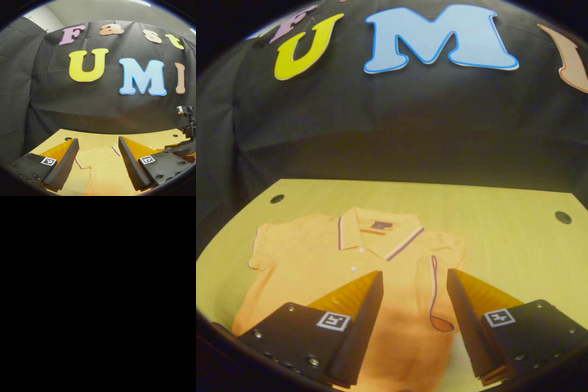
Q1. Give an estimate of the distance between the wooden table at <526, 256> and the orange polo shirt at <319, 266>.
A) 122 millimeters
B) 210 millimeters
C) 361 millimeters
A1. C)

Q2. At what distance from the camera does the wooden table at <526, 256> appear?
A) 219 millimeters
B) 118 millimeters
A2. A)

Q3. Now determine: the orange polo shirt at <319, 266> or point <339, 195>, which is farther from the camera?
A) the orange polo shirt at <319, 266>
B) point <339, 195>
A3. B)

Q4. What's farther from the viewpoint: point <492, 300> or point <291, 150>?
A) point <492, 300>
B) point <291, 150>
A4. B)

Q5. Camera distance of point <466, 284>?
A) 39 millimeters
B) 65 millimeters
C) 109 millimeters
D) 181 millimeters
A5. C)

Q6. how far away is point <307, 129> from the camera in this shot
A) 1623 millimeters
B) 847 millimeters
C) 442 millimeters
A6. C)

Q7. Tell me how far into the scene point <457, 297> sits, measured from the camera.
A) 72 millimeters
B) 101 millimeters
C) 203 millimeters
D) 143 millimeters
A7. B)

